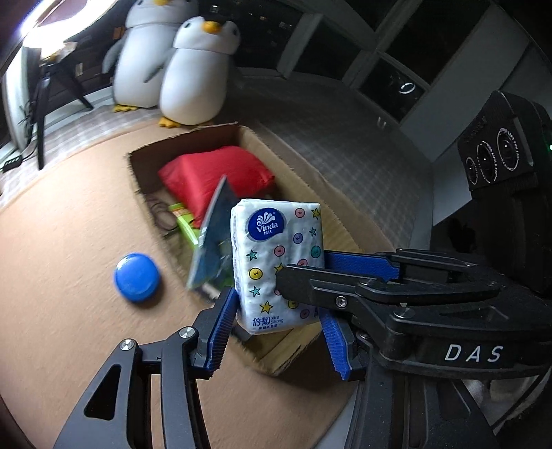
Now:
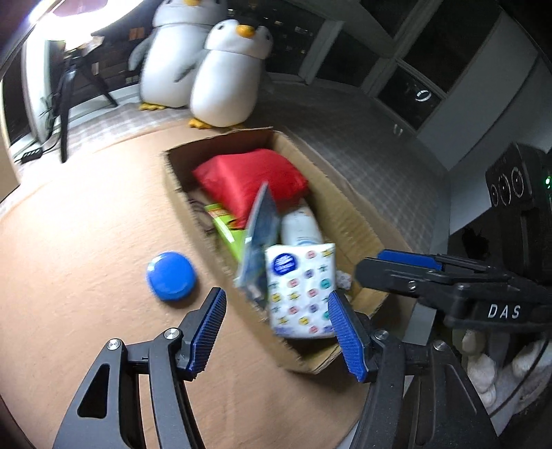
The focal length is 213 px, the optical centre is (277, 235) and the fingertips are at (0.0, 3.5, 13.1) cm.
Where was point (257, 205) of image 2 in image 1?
[212, 203]
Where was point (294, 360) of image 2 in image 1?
[252, 361]
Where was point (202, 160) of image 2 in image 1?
[167, 160]
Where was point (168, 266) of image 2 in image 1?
[134, 267]
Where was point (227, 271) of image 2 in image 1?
[180, 271]
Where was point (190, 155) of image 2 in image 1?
[155, 156]
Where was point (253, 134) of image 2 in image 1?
[218, 130]
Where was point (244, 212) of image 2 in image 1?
[201, 211]
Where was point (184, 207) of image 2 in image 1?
[143, 208]
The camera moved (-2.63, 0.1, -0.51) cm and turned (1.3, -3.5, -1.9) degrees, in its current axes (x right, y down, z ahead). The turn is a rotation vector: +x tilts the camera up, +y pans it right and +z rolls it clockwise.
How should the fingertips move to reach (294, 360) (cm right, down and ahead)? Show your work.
In image 1: (252, 361)
Lens distortion: too large to triangulate
Depth ≈ 14.3 cm
Right of the camera ≈ 1.3 cm
Down from the camera ≈ 9.6 cm
From the fingertips = (right, down, depth) - fingertips = (1.3, 9.6, 14.3) - (0.0, 3.5, 13.1) = (1.3, 6.1, 1.2) cm
Would the fingertips close on that exact spot? no
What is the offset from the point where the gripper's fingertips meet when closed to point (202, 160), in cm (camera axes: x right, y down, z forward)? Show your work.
In image 1: (167, 160)
Lens distortion: too large to triangulate
Depth ≈ 24.3 cm
Right of the camera ≈ -9.4 cm
Down from the camera ≈ -9.3 cm
From the fingertips = (right, down, depth) - fingertips = (-9.4, -9.3, 24.3) - (0.0, 3.5, 13.1) = (-9.4, -12.8, 11.2) cm
Would the fingertips close on that exact spot? no
